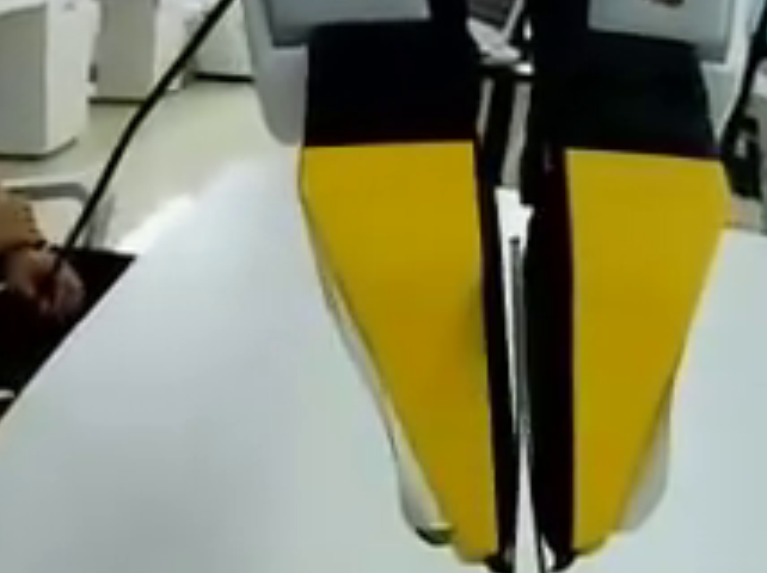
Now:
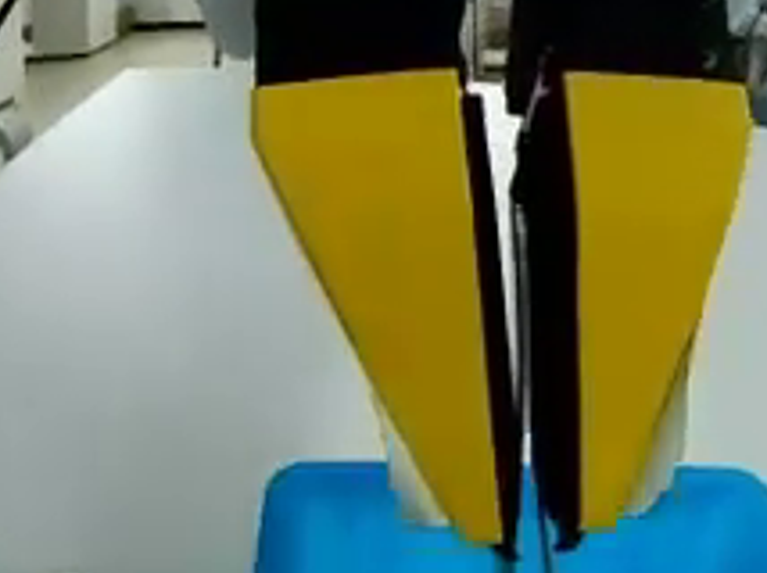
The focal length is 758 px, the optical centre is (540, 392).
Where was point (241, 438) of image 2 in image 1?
[418, 572]
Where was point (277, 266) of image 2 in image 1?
hidden
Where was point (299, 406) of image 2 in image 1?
hidden
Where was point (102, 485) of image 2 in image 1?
out of view
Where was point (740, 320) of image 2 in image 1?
out of view
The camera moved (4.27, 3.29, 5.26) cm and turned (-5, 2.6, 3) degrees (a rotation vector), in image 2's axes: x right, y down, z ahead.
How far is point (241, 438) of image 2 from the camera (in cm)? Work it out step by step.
Match in image 1: (418, 572)
Lens distortion: too large to triangulate
Depth by eye ≈ 24.2 cm
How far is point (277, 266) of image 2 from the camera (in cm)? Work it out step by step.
Match in image 1: hidden, so can't triangulate
Depth by eye ≈ 33.9 cm
